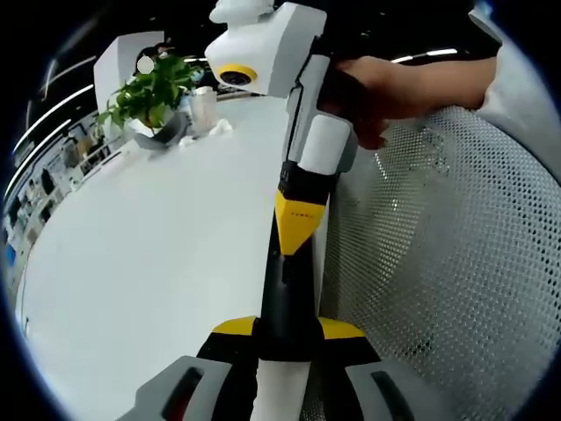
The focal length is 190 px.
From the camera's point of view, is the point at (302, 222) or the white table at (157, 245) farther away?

The white table at (157, 245).

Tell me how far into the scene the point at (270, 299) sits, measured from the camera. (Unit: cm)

10.7 cm.

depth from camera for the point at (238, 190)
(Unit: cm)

24.5 cm.

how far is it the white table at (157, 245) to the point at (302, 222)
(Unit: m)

0.172 m.

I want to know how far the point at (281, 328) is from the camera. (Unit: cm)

9.2 cm.

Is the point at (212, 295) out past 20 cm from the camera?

Nope.

